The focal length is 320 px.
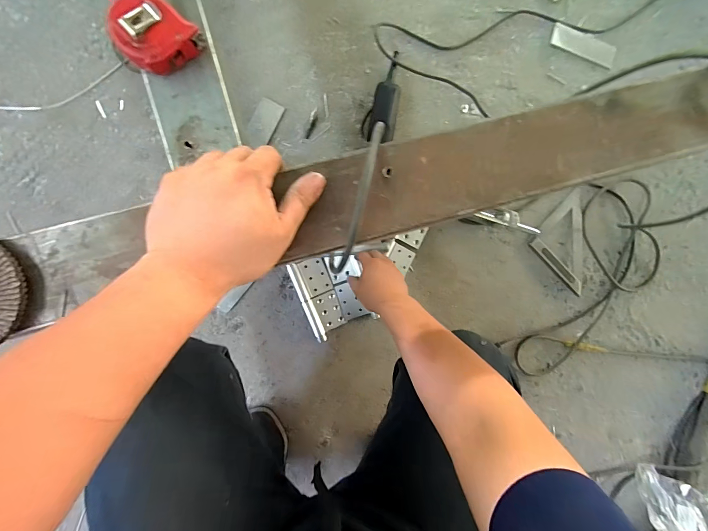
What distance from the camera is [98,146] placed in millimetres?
675

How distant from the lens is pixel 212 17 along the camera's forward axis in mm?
657

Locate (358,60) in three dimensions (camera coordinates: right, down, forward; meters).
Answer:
(0.009, -0.447, 0.702)

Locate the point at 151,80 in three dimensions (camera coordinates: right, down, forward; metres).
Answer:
(-0.216, -0.196, 0.343)

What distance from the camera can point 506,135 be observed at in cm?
29.1

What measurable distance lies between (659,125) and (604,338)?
2.114 feet

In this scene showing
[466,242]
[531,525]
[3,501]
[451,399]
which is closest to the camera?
[3,501]

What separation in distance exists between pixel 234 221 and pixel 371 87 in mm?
613

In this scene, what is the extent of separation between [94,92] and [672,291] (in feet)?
4.516

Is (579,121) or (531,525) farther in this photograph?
(579,121)

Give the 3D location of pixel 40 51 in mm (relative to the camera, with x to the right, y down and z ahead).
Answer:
(-644, -439, 661)

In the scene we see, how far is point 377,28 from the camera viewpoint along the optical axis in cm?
69.0

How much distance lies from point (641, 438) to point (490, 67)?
96.9 centimetres

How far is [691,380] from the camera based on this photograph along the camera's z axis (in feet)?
2.637

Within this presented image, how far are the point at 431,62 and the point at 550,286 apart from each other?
1.863 ft

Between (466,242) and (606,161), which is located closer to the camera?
(606,161)

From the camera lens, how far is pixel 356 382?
71.9 centimetres

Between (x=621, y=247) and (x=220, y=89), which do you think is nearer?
(x=220, y=89)

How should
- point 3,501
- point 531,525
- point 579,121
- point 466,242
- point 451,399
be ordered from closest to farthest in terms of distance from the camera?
point 3,501, point 531,525, point 579,121, point 451,399, point 466,242

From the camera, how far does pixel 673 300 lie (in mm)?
787

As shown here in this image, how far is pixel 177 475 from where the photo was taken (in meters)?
0.350

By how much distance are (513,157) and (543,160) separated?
2.7 centimetres

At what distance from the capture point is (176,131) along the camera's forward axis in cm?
34.4
